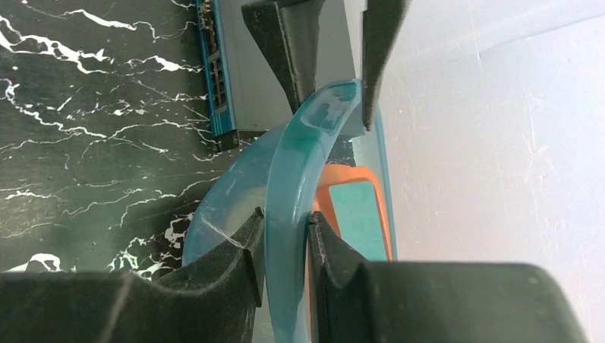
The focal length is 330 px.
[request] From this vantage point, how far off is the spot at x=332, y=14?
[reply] Roughly 57.0 cm.
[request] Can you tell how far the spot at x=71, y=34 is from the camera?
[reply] Roughly 30.8 cm.
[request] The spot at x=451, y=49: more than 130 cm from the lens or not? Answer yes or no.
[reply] No.
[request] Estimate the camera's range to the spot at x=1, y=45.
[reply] Roughly 26.9 cm.
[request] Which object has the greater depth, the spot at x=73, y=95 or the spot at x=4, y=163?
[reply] The spot at x=73, y=95.
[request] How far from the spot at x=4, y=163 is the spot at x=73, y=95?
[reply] Roughly 8.0 cm.
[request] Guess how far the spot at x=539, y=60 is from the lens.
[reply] Roughly 47.5 cm.
